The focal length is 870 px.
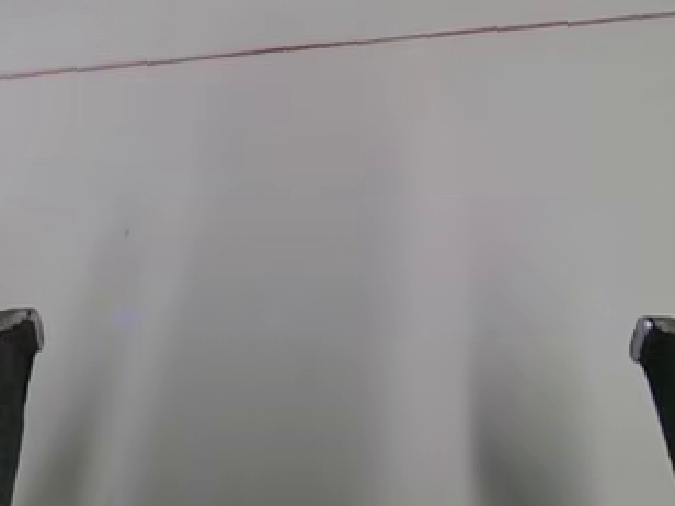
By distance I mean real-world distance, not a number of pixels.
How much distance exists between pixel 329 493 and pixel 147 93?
138 mm

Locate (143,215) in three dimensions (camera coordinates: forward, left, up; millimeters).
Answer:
(209, 47, 9)

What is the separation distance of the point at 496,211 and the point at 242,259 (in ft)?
0.186

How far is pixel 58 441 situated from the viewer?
0.165 metres

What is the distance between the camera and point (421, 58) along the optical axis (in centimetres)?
24.1

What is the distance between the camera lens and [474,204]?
0.656 ft

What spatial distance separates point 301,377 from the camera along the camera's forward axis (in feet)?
0.562

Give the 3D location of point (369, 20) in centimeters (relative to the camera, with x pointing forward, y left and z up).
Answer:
(25.7, -0.8, 6.7)

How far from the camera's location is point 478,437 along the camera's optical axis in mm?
158

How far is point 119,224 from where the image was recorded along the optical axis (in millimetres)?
207

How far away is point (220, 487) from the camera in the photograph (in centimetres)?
15.6

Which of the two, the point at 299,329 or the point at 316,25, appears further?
the point at 316,25

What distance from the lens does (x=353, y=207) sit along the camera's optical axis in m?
0.204

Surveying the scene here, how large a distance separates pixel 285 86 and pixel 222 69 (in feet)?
0.072

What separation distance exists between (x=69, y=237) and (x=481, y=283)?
0.098m

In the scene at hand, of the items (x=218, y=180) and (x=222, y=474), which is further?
(x=218, y=180)

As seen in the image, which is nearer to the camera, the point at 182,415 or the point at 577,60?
the point at 182,415

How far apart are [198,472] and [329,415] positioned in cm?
2.7

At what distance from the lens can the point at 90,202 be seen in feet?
0.701

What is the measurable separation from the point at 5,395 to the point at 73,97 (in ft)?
0.577

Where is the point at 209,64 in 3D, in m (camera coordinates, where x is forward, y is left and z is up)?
(0.250, 0.037, 0.054)
